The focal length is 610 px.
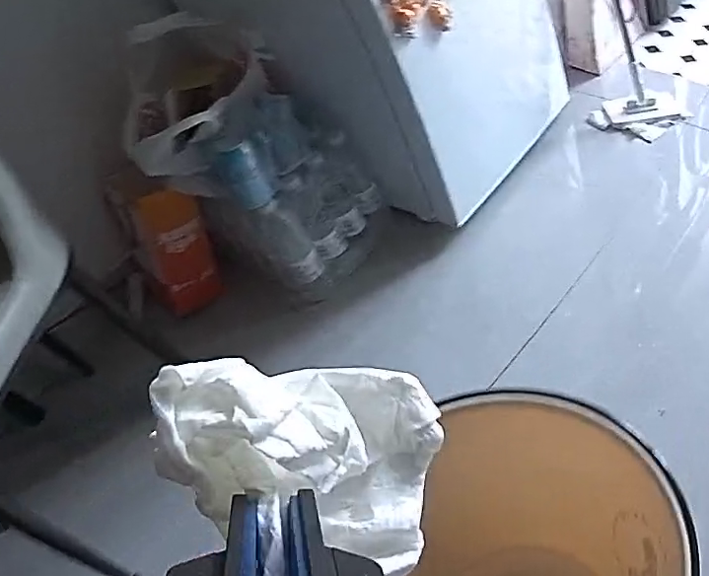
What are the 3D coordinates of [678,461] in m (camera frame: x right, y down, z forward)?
(0.430, 0.208, 0.686)

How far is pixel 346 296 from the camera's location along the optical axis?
1.066 meters

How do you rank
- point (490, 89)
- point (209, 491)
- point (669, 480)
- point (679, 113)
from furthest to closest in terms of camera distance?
point (679, 113), point (490, 89), point (669, 480), point (209, 491)

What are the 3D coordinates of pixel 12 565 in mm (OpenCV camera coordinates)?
(-616, 503, 894)

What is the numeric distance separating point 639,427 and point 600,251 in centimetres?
32.5

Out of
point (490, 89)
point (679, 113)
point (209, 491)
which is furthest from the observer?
point (679, 113)

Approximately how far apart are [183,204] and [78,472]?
1.751ft

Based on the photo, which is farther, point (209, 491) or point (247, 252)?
point (247, 252)

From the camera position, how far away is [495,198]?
1.104 metres

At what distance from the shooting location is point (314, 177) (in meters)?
1.010

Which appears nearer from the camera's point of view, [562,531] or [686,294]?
[562,531]

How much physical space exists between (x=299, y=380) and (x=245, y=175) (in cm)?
82.8

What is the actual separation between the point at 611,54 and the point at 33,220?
1237 millimetres

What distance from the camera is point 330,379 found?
141 millimetres

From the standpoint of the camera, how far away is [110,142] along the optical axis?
112.1 centimetres

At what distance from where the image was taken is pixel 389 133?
97.6 cm

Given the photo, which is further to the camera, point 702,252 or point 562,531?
point 702,252

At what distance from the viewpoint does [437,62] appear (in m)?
0.885

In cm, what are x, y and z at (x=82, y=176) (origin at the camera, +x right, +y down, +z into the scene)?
(-53.0, -23.3, 110.5)

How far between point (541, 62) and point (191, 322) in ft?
2.798

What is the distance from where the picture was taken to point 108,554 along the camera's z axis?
2.815 feet

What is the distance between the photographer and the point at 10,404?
1127mm

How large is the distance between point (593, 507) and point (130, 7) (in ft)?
3.676
